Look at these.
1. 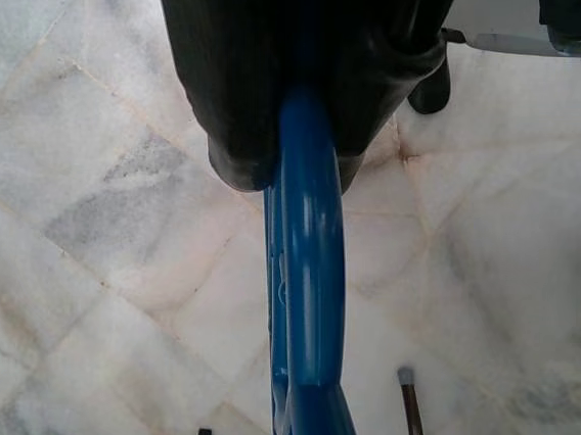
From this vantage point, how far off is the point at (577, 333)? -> 68.2 cm
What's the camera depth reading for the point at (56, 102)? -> 61.5 cm
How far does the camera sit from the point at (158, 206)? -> 63.4 cm
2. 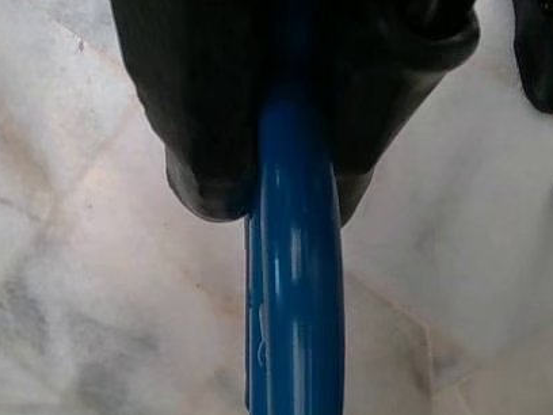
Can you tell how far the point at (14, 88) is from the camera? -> 62.1 cm
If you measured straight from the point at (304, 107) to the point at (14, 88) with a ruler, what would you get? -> 64.1 cm
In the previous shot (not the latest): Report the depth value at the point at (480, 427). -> 68.8 cm
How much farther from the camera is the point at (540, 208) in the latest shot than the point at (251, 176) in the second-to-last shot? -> 57.7 cm
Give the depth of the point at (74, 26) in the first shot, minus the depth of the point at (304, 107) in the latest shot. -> 53.5 cm
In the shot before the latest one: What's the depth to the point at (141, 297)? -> 65.0 cm
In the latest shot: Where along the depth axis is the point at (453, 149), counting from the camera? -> 64.6 cm
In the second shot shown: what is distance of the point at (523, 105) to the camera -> 65.1 cm
